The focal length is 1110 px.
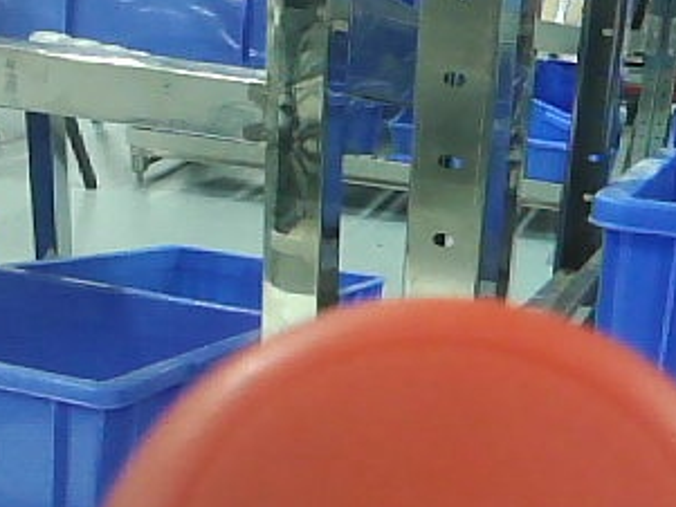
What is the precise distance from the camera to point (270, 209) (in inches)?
27.07

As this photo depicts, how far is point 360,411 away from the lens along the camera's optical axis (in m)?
0.071

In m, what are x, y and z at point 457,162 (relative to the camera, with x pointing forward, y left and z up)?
(0.661, -0.071, 0.054)

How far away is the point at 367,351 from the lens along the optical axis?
0.242 feet

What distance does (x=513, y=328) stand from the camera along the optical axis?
0.074m

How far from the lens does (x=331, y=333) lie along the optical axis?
76 millimetres

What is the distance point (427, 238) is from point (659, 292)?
183 mm

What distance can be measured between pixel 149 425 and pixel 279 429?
30.02 inches

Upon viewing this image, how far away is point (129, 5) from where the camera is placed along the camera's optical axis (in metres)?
1.136

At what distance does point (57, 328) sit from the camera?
1.168 m

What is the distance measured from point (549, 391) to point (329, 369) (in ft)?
0.048

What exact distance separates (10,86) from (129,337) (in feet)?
1.515

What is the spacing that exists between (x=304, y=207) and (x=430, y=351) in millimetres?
609

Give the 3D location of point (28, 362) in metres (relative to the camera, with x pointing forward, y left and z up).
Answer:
(1.177, 0.318, -0.114)

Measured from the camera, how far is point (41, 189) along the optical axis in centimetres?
157.7

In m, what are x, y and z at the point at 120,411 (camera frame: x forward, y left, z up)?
(0.788, 0.152, -0.111)

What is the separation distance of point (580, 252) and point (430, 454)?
1.268 metres

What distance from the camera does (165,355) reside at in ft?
3.693
